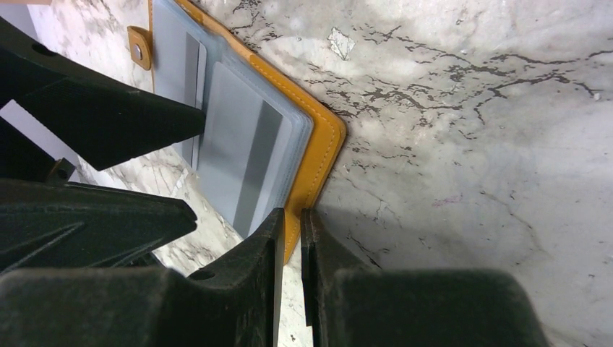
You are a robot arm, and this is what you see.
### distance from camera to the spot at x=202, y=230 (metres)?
0.262 meters

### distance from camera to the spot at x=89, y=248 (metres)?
0.115 meters

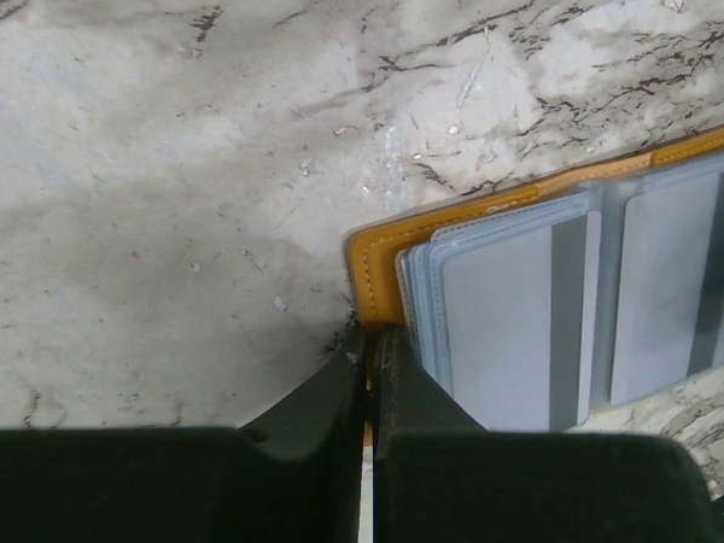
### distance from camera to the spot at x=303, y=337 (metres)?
0.146 meters

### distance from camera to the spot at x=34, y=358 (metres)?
0.124 meters

